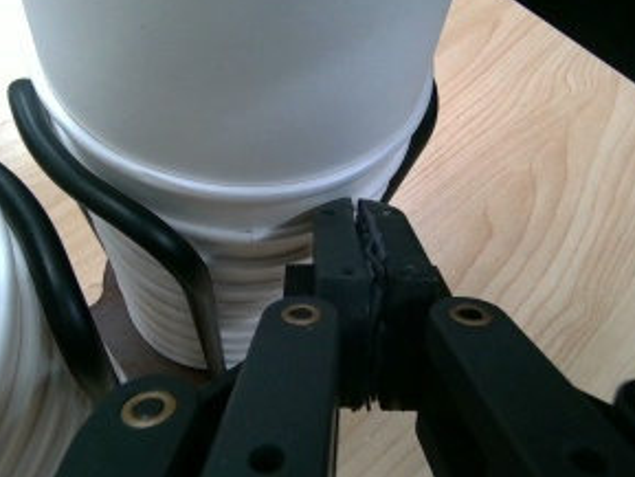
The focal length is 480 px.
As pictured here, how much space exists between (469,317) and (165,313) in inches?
3.80

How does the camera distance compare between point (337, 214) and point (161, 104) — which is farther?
point (337, 214)

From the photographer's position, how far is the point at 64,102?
0.075 meters

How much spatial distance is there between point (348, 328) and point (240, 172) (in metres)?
0.031

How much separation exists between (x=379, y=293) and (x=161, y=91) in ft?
0.156

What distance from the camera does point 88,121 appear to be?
74 millimetres

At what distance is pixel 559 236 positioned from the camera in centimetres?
28.1

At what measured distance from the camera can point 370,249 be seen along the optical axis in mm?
93

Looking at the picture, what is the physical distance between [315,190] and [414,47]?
3.2 centimetres

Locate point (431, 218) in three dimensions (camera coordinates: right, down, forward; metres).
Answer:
(0.064, -0.011, 0.269)

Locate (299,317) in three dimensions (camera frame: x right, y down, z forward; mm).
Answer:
(-3, 12, 73)

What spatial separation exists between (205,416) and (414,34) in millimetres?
71

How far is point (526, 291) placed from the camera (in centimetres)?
25.7

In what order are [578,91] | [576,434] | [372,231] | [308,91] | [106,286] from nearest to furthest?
1. [576,434]
2. [308,91]
3. [372,231]
4. [106,286]
5. [578,91]

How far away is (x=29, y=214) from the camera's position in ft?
0.286

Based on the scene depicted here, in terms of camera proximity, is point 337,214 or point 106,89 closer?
point 106,89

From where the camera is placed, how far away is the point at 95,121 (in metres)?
0.073

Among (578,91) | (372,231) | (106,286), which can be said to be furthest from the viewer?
(578,91)

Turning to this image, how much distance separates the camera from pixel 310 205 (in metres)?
0.090

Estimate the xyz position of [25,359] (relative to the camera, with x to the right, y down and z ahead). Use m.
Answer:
(-0.049, 0.020, 0.077)

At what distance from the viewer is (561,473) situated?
4.7cm

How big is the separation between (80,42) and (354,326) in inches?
2.32
